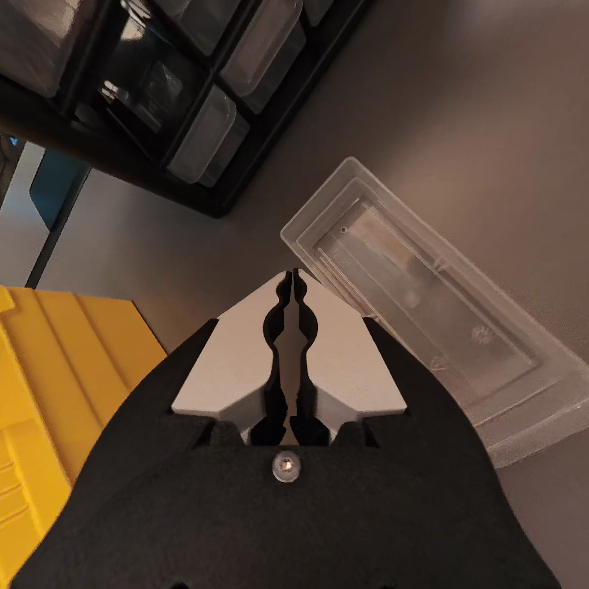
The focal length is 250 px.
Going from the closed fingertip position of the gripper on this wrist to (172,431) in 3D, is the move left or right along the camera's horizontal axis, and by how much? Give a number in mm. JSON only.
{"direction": "left", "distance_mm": 29}

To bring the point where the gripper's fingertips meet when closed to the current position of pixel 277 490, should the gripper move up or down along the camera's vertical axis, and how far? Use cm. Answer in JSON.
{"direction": "down", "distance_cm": 5.2}

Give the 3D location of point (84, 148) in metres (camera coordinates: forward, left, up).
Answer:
(0.112, 0.095, 0.066)

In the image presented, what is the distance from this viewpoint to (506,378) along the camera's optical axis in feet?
0.427

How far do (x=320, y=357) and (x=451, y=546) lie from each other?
0.156 feet

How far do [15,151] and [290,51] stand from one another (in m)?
3.282

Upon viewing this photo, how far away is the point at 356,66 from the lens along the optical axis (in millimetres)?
166

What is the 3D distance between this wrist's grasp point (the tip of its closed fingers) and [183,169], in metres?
0.095

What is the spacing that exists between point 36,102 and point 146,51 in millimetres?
93

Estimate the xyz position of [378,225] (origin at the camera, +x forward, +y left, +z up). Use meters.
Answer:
(0.159, -0.054, 0.044)

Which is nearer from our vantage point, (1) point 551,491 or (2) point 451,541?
(2) point 451,541

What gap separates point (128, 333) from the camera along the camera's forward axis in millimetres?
221

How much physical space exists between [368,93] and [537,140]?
0.326ft

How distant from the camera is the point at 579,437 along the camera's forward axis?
0.118 meters

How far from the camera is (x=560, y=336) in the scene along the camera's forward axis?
0.122m

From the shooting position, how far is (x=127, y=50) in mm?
162

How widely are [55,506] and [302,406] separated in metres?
0.283

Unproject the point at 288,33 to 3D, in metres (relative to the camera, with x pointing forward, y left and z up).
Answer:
(0.135, 0.003, 0.142)

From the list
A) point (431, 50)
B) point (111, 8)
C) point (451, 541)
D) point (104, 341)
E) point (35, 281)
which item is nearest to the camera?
point (451, 541)

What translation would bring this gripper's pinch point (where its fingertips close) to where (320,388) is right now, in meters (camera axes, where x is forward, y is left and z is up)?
(-0.083, -0.008, -0.041)

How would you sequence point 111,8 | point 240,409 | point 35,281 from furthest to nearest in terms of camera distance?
point 35,281
point 111,8
point 240,409

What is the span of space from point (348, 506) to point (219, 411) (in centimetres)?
3.6

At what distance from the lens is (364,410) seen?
0.064 meters

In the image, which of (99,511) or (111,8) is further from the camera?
(111,8)

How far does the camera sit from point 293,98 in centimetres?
16.6

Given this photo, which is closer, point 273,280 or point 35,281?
point 273,280

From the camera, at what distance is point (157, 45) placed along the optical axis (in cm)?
14.8
